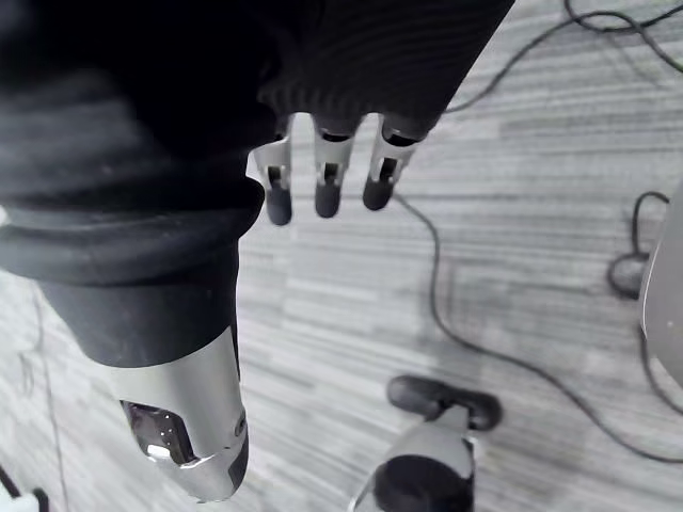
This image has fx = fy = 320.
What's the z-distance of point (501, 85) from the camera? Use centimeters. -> 55.3 centimeters.
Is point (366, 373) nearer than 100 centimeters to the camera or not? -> Yes.
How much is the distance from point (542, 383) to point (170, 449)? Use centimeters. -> 58.6 centimeters.
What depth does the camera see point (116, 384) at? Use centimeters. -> 6.6 centimeters.
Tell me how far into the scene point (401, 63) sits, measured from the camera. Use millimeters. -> 65 millimeters.
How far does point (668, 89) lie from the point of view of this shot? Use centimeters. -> 43.6 centimeters.
